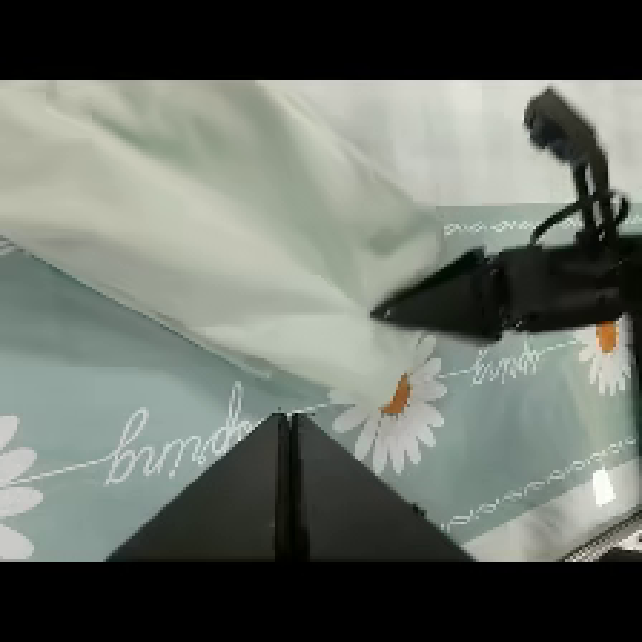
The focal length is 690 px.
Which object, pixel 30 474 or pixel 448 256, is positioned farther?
pixel 448 256

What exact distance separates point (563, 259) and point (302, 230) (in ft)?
0.508

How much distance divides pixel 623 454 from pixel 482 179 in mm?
313

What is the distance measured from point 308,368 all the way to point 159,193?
0.460 ft

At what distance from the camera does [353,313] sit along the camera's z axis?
449mm

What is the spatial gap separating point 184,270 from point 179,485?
119 millimetres

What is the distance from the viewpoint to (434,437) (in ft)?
1.666

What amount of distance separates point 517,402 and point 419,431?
119mm

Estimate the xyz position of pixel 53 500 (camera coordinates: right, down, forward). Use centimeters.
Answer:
(-12.1, 8.2, 33.7)

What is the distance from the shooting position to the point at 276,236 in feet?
1.382

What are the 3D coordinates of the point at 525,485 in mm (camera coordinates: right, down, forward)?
(188, 128, 572)

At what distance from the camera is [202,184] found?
0.395m

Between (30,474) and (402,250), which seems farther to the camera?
(402,250)

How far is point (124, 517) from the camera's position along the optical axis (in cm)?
35.9

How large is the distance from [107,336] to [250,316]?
88 millimetres

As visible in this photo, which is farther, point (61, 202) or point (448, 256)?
point (448, 256)

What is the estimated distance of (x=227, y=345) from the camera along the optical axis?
1.319 feet

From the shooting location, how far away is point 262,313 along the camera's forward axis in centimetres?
41.4

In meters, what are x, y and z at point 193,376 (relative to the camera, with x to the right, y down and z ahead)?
(-0.060, 0.025, 0.390)

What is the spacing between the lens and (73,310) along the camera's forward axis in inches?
13.80

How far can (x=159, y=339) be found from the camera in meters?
0.379
